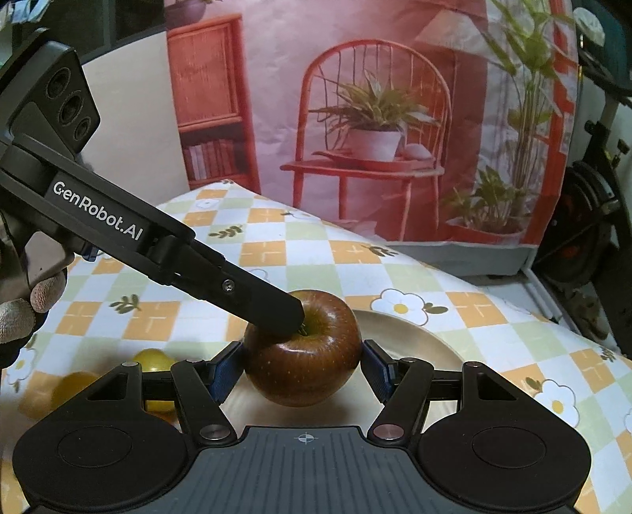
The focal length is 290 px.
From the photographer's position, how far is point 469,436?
4.7cm

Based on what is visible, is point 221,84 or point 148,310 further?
point 221,84

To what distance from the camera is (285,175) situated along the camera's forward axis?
0.764 metres

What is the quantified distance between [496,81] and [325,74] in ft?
1.592

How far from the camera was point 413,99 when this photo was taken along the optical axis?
616 millimetres

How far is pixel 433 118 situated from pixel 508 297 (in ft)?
2.387

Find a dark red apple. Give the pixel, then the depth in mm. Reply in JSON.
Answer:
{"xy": [304, 351], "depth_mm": 118}

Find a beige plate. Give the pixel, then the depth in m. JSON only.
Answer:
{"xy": [418, 348], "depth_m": 0.203}

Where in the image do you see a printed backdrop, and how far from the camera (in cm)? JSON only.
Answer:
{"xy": [375, 118], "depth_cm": 65.7}

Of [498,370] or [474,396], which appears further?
[498,370]

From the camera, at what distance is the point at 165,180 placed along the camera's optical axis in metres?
1.057

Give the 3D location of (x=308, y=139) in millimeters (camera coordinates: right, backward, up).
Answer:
(16, -702, 350)

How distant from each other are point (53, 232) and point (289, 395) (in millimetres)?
126

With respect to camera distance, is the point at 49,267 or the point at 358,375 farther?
the point at 358,375

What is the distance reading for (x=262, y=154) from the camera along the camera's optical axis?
723 mm

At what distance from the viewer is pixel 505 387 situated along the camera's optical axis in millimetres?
65

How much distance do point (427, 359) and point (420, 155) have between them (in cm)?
68.5

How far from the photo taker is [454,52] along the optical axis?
20.41 inches

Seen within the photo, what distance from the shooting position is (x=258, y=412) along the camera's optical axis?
0.602ft

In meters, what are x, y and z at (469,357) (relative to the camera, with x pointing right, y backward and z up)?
(0.140, -0.212, -0.068)
